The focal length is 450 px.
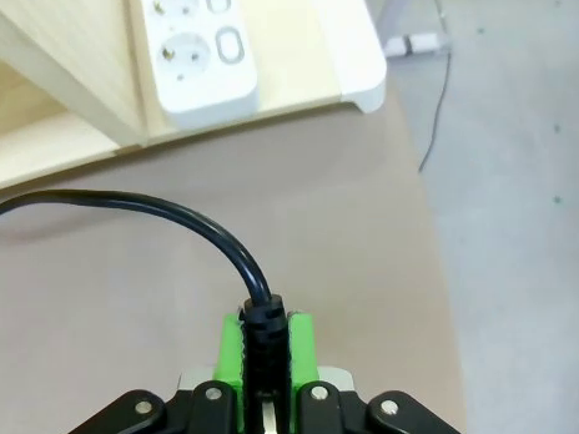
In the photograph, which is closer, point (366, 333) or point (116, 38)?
point (116, 38)

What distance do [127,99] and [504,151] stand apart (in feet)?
4.300

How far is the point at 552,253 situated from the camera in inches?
50.53

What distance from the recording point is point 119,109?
251 mm

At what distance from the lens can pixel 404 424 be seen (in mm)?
92

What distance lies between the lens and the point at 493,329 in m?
1.258

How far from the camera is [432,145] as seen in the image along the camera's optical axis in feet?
4.320

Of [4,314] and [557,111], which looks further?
[557,111]

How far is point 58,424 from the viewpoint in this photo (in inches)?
13.62

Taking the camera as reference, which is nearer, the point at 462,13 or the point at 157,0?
the point at 157,0

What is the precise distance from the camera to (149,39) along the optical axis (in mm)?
292

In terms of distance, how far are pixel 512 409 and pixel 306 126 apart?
1.299 m

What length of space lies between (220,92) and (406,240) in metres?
0.192

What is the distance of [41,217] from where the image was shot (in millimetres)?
365

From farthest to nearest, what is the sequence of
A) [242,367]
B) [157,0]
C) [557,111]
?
[557,111] > [157,0] > [242,367]

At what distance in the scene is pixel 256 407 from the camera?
0.392 ft

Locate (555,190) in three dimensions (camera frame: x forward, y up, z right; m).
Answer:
(1.305, 0.087, 0.872)

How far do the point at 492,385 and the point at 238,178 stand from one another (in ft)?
4.031

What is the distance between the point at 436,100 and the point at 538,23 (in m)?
0.571

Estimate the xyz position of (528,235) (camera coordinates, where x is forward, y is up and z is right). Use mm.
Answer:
(1288, -56, 751)

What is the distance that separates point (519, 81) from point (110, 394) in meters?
1.489

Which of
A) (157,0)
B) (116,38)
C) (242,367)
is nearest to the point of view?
(242,367)

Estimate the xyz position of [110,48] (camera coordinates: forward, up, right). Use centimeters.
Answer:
(25.4, 10.6, -11.0)
